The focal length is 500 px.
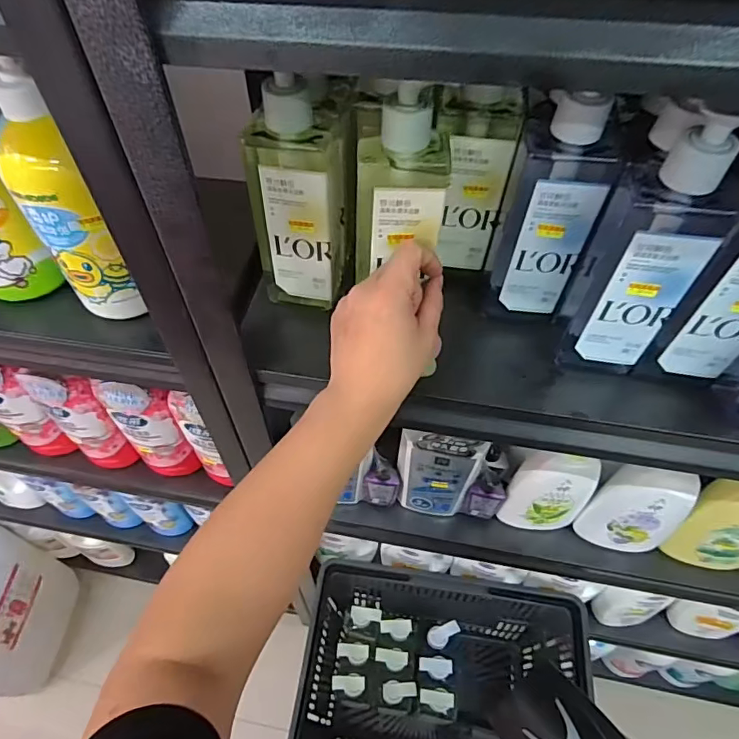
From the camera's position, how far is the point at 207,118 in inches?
18.79

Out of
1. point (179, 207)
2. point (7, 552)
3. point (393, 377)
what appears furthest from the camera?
point (7, 552)

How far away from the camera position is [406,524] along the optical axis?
754 mm

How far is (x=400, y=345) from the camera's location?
1.273 feet

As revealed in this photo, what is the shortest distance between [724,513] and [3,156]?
2.660 ft

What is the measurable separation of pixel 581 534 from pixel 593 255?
17.32 inches

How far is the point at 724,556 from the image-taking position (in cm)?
66.1

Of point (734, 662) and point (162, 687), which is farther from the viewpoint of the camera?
point (734, 662)

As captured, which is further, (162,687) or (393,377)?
(393,377)

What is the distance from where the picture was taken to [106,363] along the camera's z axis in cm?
50.7

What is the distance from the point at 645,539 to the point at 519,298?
0.41 metres

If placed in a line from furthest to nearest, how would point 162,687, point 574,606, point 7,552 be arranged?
1. point 7,552
2. point 574,606
3. point 162,687

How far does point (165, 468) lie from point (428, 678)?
1.906ft

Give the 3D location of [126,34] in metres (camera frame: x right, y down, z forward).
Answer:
(-0.118, -0.159, 0.254)

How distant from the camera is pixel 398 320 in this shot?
386 millimetres

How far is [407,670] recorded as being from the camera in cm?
85.2

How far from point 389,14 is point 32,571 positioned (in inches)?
59.01

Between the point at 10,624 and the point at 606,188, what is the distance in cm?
150.0

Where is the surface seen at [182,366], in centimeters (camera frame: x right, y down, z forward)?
(-17.6, 0.0, 46.3)

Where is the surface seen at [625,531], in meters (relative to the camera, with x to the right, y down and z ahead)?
(0.339, 0.220, 0.664)

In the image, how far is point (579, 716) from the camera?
1.098 ft

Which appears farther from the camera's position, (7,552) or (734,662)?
(7,552)

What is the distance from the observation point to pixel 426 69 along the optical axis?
249 millimetres
